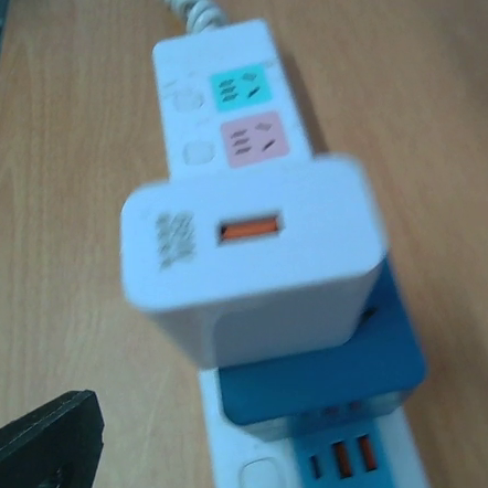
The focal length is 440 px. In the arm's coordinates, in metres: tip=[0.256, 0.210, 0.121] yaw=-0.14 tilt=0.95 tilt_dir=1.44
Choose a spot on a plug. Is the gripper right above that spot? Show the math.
Plug: at (248, 265)
Spot straight below the gripper: (302, 448)
Offset right in the image ~ -0.008 m
Offset up in the image ~ 0.023 m
Image right, in the arm's axes = (cos(yaw), sin(yaw)) = (cos(-0.14), sin(-0.14)) = (0.990, -0.140)
Image up, in the arm's axes = (-sin(yaw), cos(yaw)) = (0.140, 0.990)
Move = offset right * image right + offset up * image up = -0.008 * (0.990, -0.140) + 0.023 * (0.140, 0.990) = (-0.005, 0.024) m
Goal = tip + move = (0.256, 0.210) + (-0.005, 0.024) = (0.251, 0.234) m
Length of the move = sqrt((-0.005)**2 + 0.024**2) = 0.025 m
Lined up (within 0.02 m)? 0.025 >= 0.02, so no
